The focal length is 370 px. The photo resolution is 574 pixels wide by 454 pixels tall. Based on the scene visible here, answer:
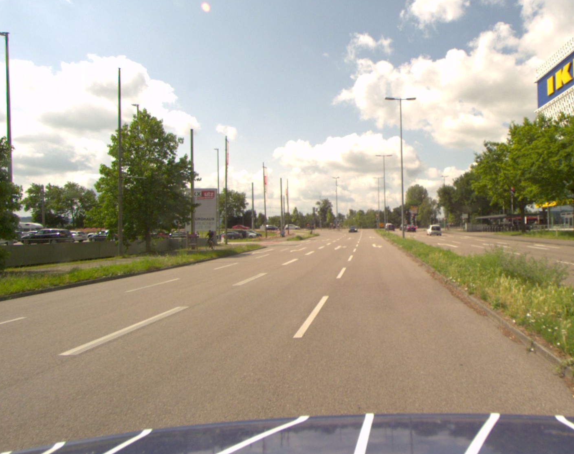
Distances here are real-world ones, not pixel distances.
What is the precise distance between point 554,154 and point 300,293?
30819 millimetres

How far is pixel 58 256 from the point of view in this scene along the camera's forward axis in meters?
29.5

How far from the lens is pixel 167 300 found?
10528mm

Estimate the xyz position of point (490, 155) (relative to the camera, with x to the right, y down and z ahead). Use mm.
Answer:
(26229, -9246, 43100)

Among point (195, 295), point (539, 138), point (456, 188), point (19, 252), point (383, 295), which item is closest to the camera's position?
point (383, 295)

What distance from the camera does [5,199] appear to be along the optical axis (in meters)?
16.3

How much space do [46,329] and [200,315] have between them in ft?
8.83

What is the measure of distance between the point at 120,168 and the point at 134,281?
11485mm

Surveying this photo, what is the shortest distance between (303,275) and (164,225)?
620 inches

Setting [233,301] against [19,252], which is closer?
[233,301]

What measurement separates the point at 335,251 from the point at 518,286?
1750 cm

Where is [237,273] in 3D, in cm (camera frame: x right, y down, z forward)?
(-179, 190, 1619)

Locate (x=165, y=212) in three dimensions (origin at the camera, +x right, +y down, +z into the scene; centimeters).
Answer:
(-834, -103, 2990)

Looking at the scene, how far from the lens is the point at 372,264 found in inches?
631

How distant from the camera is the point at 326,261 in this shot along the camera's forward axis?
18.4 m

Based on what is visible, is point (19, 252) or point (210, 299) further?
point (19, 252)

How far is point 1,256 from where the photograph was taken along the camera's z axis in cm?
1783

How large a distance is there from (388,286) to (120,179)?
19.8m

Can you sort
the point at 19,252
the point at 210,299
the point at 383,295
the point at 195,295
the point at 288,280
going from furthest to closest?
the point at 19,252
the point at 288,280
the point at 195,295
the point at 210,299
the point at 383,295

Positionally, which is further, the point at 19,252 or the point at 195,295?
the point at 19,252

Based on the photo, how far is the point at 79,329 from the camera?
7.93 metres

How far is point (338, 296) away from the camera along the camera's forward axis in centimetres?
898

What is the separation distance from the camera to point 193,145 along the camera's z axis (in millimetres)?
32478
